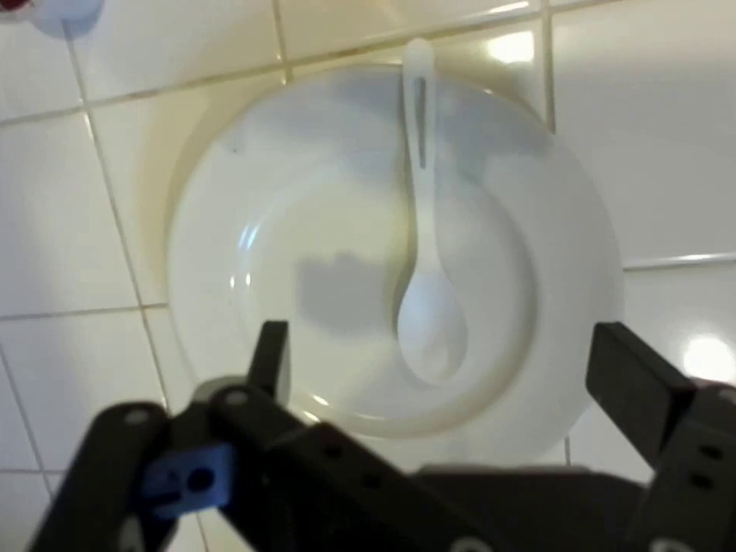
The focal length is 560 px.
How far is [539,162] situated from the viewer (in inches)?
9.33

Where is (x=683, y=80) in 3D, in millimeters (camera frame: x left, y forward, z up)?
(-123, 228, 77)

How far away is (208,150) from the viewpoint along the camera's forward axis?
25.8 centimetres

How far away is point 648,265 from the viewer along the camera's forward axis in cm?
25.2

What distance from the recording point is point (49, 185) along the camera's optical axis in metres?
0.303

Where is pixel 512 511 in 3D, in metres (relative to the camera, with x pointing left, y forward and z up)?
(-0.022, 0.087, -0.036)

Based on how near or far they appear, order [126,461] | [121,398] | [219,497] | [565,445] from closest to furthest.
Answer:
[126,461] → [219,497] → [565,445] → [121,398]

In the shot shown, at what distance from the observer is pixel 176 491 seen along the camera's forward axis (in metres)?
0.110

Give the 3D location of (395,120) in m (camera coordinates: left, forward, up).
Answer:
(-0.012, 0.244, 0.067)

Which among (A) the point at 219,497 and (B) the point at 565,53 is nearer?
(A) the point at 219,497

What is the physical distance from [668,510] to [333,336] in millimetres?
217

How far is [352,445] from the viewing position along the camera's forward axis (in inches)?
3.64

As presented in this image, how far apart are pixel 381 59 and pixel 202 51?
87 mm

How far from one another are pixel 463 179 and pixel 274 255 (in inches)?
3.90

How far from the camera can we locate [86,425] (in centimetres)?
35.1

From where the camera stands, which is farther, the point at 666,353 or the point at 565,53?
the point at 666,353

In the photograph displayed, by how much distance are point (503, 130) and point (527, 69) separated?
0.029m

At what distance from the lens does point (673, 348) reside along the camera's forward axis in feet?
0.857

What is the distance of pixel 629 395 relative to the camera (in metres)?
0.143

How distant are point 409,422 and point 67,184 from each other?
0.738ft

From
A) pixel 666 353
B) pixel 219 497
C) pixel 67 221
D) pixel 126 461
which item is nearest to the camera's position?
pixel 126 461

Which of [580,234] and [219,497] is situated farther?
[580,234]

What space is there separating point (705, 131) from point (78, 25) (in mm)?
290
